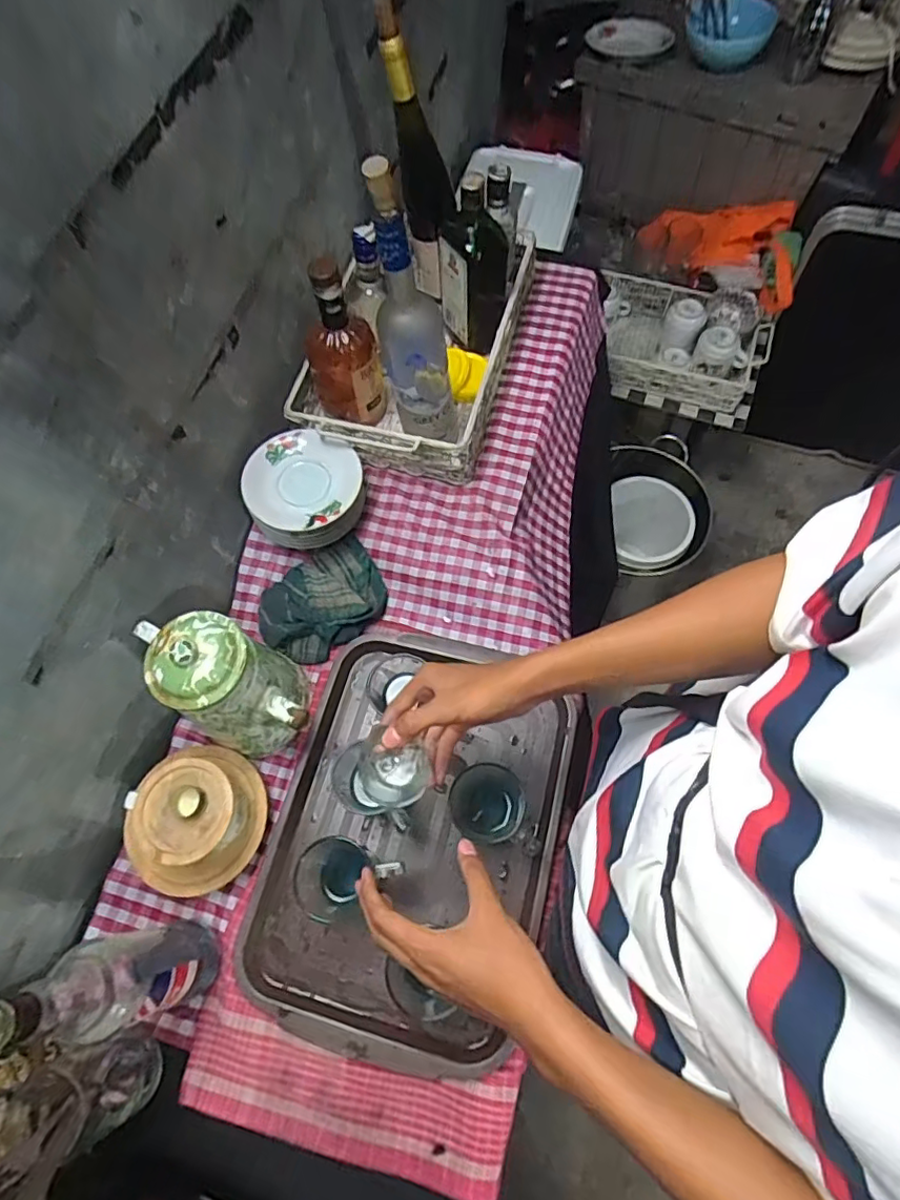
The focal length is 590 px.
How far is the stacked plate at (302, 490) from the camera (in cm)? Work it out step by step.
Opposite edges: (240, 490), (365, 490)
Actual size ≈ 16.3 cm
Size in the image = 365 - 240 = 125 px
Depth = focal length × actual size / size in the image = 590 × 16.3 / 125 = 76.9 cm
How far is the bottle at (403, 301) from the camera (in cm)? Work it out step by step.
Opposite edges: (387, 161), (425, 439)
Actual size ≈ 31.4 cm
Size in the image = √((425 - 387)² + (439 - 161)²) = 281 px
Depth = focal length × actual size / size in the image = 590 × 31.4 / 281 = 65.9 cm
